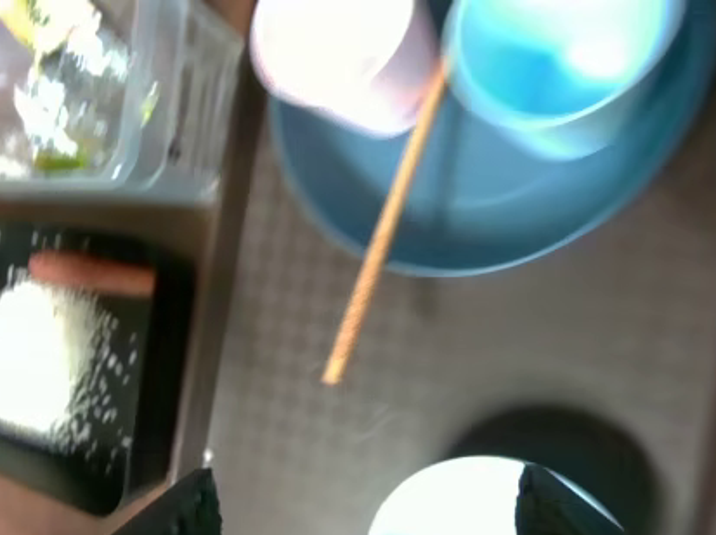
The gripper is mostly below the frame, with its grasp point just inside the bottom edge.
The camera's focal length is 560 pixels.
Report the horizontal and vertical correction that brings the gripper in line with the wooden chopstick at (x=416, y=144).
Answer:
0.029 meters to the right, then 0.030 meters up.
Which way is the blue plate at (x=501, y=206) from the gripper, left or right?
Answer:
Right.
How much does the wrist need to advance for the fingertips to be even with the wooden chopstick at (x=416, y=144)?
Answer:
0.211 meters.
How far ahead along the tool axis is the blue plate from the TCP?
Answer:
0.214 meters.
